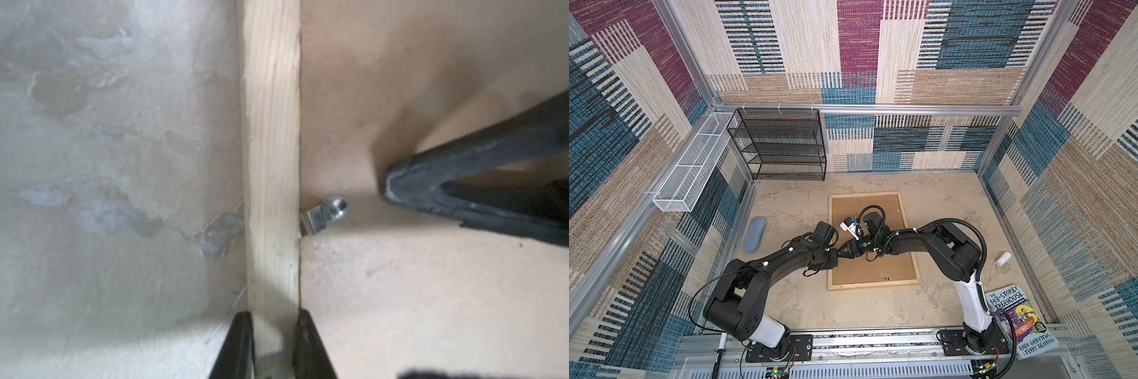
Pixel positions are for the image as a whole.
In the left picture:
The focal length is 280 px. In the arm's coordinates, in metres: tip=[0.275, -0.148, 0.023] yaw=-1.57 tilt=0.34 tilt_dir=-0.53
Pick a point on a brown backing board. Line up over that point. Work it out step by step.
Brown backing board: pixel (492, 315)
Where the gripper would land: (270, 328)
Gap right in the image ≈ 0.099 m
Gap up in the image ≈ -0.013 m (measured parallel to the ground, though from here the point appears above the landing spot)
Image right, in the arm's axes = (cos(yaw), sin(yaw)) = (cos(-1.57), sin(-1.57)) = (0.001, -1.000)
Image up, in the arm's axes = (-sin(yaw), cos(yaw)) = (1.000, 0.001)
Move = gap right * image right + gap up * image up = 0.099 * (0.001, -1.000) + (-0.013) * (1.000, 0.001) = (-0.013, -0.099) m
New position = tip + move = (0.275, -0.148) + (-0.013, -0.099) = (0.262, -0.247) m
Distance to move = sqrt((-0.013)^2 + (-0.099)^2) = 0.100 m
Lined up before moving (within 0.02 m)? 0.100 >= 0.02, so no
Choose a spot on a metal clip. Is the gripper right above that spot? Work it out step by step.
Metal clip: pixel (324, 215)
Where the gripper would land: (270, 328)
Gap right in the image ≈ 0.020 m
Gap up in the image ≈ 0.035 m
Image right, in the arm's axes = (cos(yaw), sin(yaw)) = (cos(-1.57), sin(-1.57)) = (0.001, -1.000)
Image up, in the arm's axes = (-sin(yaw), cos(yaw)) = (1.000, 0.001)
Move = gap right * image right + gap up * image up = 0.020 * (0.001, -1.000) + 0.035 * (1.000, 0.001) = (0.035, -0.020) m
New position = tip + move = (0.275, -0.148) + (0.035, -0.020) = (0.310, -0.168) m
Distance to move = sqrt(0.035^2 + (-0.020)^2) = 0.040 m
Lined up (within 0.02 m)? 0.040 >= 0.02, so no
